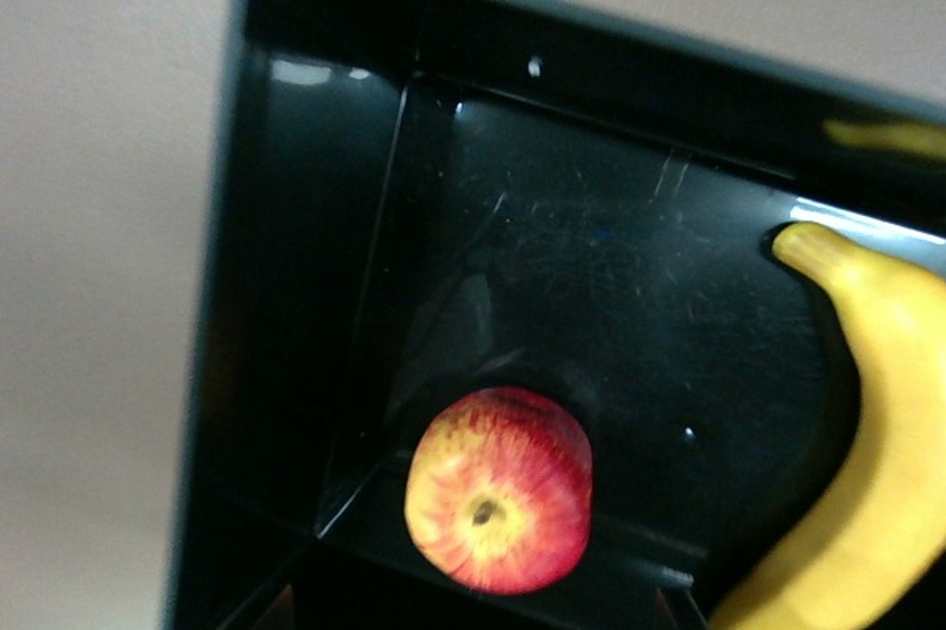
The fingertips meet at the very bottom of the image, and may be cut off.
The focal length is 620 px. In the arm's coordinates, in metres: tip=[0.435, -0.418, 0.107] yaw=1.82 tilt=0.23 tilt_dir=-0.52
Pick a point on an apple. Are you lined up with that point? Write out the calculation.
Apple: at (499, 491)
Going straight down, the gripper lands at: (504, 536)
Error right in the image: about -0.001 m
Error up in the image: about 0.016 m
Image right, in the arm's axes = (cos(yaw), sin(yaw)) = (cos(1.82), sin(1.82)) = (-0.247, 0.969)
Image up, in the arm's axes = (-sin(yaw), cos(yaw)) = (-0.969, -0.247)
Move = error right * image right + error up * image up = -0.001 * (-0.247, 0.969) + 0.016 * (-0.969, -0.247) = (-0.015, -0.005) m
New position = tip + move = (0.435, -0.418) + (-0.015, -0.005) = (0.420, -0.423) m
Length of the move = sqrt((-0.015)^2 + (-0.005)^2) = 0.016 m
Lined up (within 0.02 m)? 0.016 < 0.02, so yes
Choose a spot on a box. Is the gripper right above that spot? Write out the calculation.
Box: at (319, 237)
Going straight down, the gripper lands at: (504, 536)
Error right in the image: about -0.067 m
Error up in the image: about 0.099 m
Image right, in the arm's axes = (cos(yaw), sin(yaw)) = (cos(1.82), sin(1.82)) = (-0.247, 0.969)
Image up, in the arm's axes = (-sin(yaw), cos(yaw)) = (-0.969, -0.247)
Move = error right * image right + error up * image up = -0.067 * (-0.247, 0.969) + 0.099 * (-0.969, -0.247) = (-0.079, -0.089) m
New position = tip + move = (0.435, -0.418) + (-0.079, -0.089) = (0.356, -0.507) m
Length of the move = sqrt((-0.079)^2 + (-0.089)^2) = 0.119 m
Lined up (within 0.02 m)? 0.119 >= 0.02, so no
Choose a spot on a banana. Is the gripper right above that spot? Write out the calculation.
Banana: at (899, 443)
Going straight down, the gripper lands at: (504, 536)
Error right in the image: about 0.134 m
Error up in the image: about 0.026 m
Image right, in the arm's axes = (cos(yaw), sin(yaw)) = (cos(1.82), sin(1.82)) = (-0.247, 0.969)
Image up, in the arm's axes = (-sin(yaw), cos(yaw)) = (-0.969, -0.247)
Move = error right * image right + error up * image up = 0.134 * (-0.247, 0.969) + 0.026 * (-0.969, -0.247) = (-0.058, 0.123) m
New position = tip + move = (0.435, -0.418) + (-0.058, 0.123) = (0.377, -0.295) m
Length of the move = sqrt((-0.058)^2 + 0.123^2) = 0.136 m
Lined up (within 0.02 m)? 0.136 >= 0.02, so no
